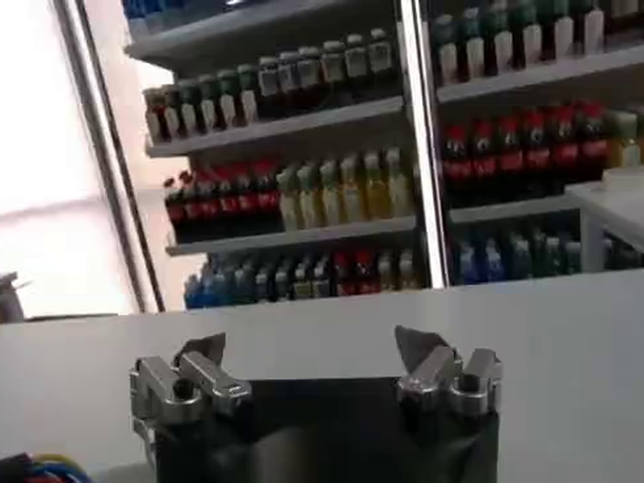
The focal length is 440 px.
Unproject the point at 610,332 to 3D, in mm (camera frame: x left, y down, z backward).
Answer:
(-296, 94, -455)

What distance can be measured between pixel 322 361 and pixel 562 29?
119.1 cm

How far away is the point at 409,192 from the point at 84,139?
184.9 cm

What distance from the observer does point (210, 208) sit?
1.495 meters

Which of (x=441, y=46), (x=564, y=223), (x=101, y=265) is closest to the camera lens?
(x=441, y=46)

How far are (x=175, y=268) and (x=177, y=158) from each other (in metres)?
0.595

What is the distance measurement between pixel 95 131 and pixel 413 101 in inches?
71.06

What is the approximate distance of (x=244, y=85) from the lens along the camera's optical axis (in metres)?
1.424

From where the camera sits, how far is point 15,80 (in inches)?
89.52

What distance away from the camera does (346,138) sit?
5.553 ft

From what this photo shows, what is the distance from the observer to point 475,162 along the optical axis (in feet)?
4.257

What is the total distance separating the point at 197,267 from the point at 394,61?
148.6 centimetres

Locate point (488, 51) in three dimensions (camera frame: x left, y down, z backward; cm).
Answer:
(-47.6, -54.2, -127.3)

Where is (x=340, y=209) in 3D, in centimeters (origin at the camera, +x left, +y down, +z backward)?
(-5.7, -10.2, -140.9)

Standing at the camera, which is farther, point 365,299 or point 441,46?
point 441,46

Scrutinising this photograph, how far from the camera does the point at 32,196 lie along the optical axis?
2.444m

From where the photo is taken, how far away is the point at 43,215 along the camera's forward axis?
2.463 m

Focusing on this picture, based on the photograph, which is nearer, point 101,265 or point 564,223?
point 564,223

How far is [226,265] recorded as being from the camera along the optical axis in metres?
1.694

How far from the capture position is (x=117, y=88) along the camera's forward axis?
215.3 centimetres

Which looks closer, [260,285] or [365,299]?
[365,299]

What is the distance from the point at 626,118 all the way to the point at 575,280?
0.873 metres

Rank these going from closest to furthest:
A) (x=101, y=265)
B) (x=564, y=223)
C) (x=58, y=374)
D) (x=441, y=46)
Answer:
(x=58, y=374)
(x=441, y=46)
(x=564, y=223)
(x=101, y=265)
